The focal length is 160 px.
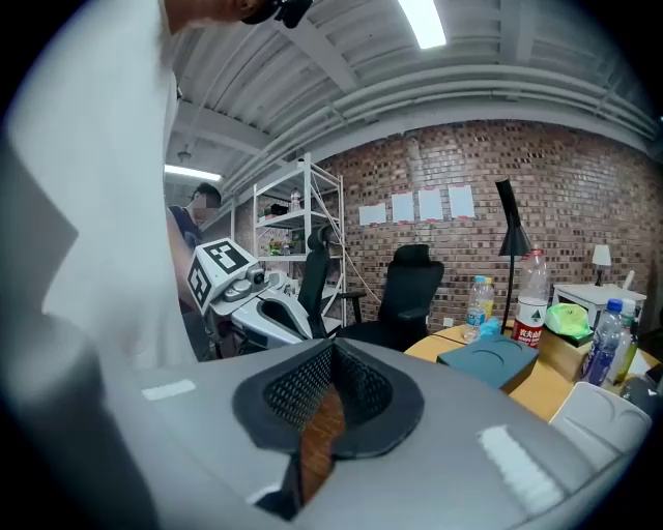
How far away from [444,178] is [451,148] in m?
0.34

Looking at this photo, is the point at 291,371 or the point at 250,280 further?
the point at 250,280

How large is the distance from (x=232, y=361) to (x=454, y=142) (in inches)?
75.72

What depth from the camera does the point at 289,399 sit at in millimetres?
62

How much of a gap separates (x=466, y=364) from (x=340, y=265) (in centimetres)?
139.9

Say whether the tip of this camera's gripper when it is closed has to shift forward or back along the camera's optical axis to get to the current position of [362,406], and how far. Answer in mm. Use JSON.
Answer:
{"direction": "back", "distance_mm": 35}

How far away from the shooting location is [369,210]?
4.798ft

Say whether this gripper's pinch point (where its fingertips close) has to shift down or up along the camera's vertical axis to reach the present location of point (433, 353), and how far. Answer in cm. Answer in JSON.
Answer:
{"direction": "down", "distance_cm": 19.5}

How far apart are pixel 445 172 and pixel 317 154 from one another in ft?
4.89

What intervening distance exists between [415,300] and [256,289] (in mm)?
970

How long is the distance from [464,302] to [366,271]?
928mm

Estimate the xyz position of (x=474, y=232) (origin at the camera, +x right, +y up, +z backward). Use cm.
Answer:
(116.4, 28.5, -101.4)

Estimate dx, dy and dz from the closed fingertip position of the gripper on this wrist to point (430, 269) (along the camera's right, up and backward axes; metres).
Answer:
(0.625, 0.036, -0.799)

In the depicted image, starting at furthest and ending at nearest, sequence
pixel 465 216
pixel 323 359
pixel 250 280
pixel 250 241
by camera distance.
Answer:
pixel 250 241, pixel 465 216, pixel 250 280, pixel 323 359

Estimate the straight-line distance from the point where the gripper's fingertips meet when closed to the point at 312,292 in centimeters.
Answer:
75.6

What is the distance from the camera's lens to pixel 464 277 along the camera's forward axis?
107.2cm

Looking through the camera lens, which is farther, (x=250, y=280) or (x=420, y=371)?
(x=250, y=280)

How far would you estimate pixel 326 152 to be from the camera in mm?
1680

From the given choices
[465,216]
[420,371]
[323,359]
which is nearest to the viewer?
[420,371]

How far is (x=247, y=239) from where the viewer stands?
2.63 m

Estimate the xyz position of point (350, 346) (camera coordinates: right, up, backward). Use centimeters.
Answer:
(1.1, -5.1, -9.5)

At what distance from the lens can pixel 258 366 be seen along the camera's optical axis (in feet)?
0.21

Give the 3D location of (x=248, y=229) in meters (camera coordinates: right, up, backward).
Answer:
(-1.556, 0.689, -2.617)

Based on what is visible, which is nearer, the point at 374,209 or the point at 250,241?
the point at 374,209

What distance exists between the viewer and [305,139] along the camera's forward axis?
1.64 meters

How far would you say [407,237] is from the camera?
1299 millimetres

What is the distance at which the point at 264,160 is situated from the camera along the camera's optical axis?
1.98 meters
